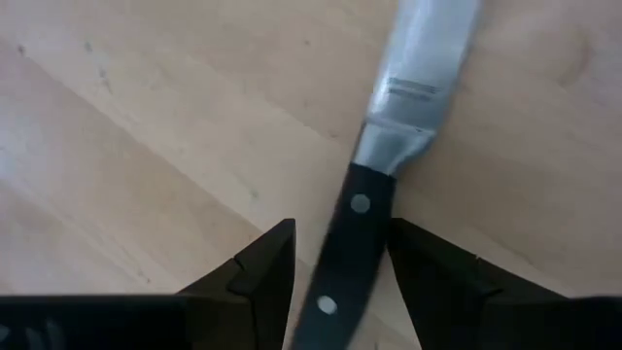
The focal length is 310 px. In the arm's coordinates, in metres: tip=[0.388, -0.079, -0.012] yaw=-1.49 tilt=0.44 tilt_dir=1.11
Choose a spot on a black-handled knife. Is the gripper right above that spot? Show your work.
Black-handled knife: at (362, 210)
Going straight down, the gripper lands at: (342, 230)
Gap right in the picture ≈ 0.009 m
Gap up in the picture ≈ 0.011 m
Picture right, in the arm's axes = (cos(yaw), sin(yaw)) = (cos(-1.49), sin(-1.49)) = (0.081, -0.997)
Picture up, in the arm's axes = (-sin(yaw), cos(yaw)) = (0.997, 0.081)
Move = gap right · picture right + gap up · picture up = 0.009 · (0.081, -0.997) + 0.011 · (0.997, 0.081) = (0.012, -0.008) m
New position = tip + move = (0.388, -0.079) + (0.012, -0.008) = (0.400, -0.087) m
Distance to move = √(0.012² + (-0.008)²) = 0.014 m
Lined up (within 0.02 m)? 0.014 < 0.02, so yes
